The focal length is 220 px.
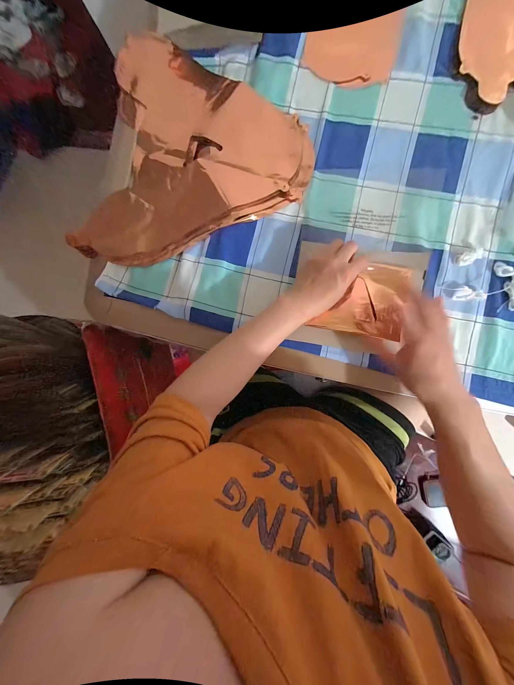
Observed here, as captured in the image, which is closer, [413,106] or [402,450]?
[413,106]

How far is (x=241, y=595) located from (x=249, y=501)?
84 millimetres

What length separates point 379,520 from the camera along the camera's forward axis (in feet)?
0.773

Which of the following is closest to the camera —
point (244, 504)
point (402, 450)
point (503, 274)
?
point (244, 504)

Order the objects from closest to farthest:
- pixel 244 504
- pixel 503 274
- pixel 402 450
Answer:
pixel 244 504 < pixel 503 274 < pixel 402 450

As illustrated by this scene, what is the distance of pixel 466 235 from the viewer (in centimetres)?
33.3

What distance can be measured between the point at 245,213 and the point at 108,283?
0.864ft

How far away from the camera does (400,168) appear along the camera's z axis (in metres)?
0.347

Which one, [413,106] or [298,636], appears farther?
[413,106]

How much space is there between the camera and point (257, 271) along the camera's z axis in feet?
1.189

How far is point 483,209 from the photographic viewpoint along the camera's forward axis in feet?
1.086

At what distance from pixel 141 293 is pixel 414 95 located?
54.7 cm

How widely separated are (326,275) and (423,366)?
0.156 metres

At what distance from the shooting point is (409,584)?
18.4 centimetres

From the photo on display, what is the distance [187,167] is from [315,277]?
30.4cm

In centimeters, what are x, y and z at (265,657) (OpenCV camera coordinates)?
(0.5, 18.8, 13.0)

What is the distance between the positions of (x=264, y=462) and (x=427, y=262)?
14.53 inches

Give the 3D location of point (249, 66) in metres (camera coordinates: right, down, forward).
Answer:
(-0.013, -0.469, 0.372)

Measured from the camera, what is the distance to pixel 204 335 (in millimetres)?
358

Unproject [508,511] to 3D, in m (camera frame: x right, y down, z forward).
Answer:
(0.272, 0.183, 0.237)

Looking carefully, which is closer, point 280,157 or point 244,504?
point 244,504

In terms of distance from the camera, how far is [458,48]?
33.7 cm

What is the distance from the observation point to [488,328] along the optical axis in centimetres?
32.6
